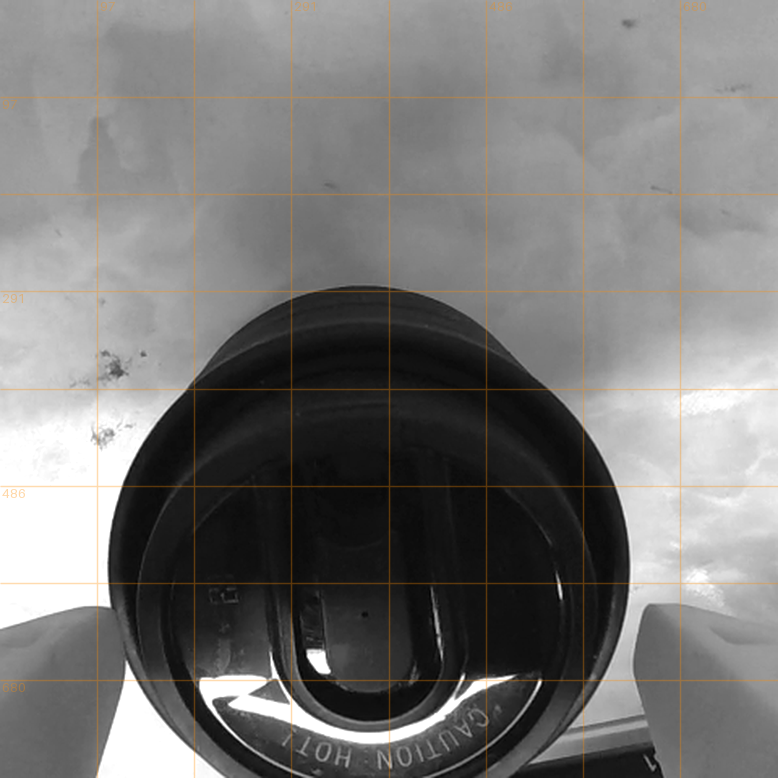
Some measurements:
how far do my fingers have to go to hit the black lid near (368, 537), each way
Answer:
left by 0.2 cm; up by 1.0 cm; forward by 1.0 cm
